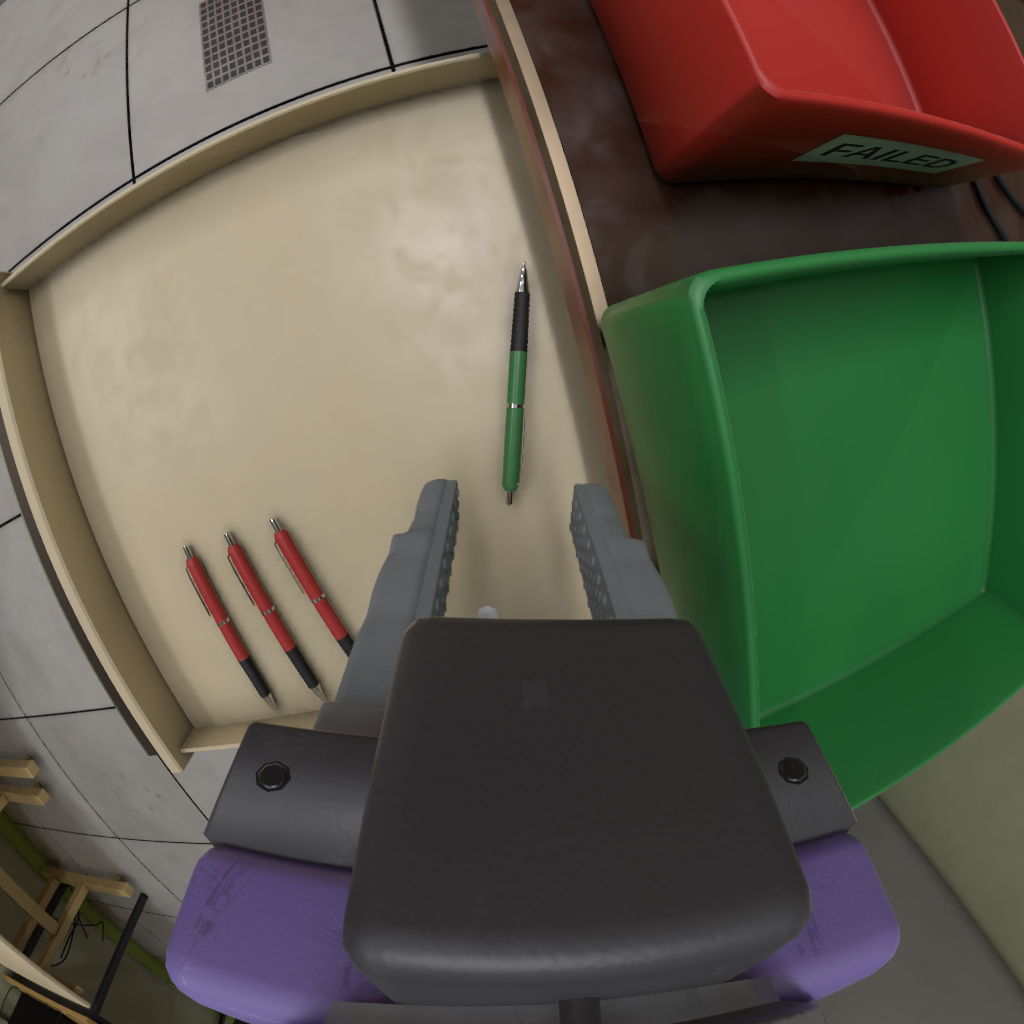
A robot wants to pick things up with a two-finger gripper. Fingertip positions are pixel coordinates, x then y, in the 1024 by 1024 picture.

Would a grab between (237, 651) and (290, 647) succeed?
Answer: No

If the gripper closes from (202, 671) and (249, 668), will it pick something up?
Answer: No

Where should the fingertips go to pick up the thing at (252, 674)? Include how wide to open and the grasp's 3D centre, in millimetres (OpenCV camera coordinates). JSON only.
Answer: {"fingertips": [[218, 637], [250, 627]], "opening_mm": 30, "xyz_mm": [-197, 85, 314]}

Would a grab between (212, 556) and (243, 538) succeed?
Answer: No

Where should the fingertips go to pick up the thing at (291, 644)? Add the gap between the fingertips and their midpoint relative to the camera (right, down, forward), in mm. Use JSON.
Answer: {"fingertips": [[260, 624], [294, 612]], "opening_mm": 31, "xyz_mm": [-159, 72, 313]}

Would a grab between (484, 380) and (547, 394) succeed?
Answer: Yes

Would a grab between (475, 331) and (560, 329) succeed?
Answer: Yes

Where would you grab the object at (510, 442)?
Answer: [[488, 381], [542, 385]]

